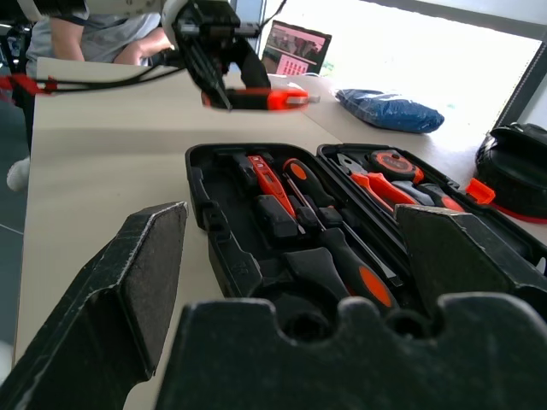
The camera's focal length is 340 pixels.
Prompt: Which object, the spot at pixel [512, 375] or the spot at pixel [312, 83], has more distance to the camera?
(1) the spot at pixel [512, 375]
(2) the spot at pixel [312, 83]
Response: (2) the spot at pixel [312, 83]

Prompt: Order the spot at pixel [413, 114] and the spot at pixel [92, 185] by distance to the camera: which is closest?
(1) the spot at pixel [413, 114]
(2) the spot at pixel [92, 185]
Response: (2) the spot at pixel [92, 185]

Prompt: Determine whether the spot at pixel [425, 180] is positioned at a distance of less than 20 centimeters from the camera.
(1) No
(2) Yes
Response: (1) No

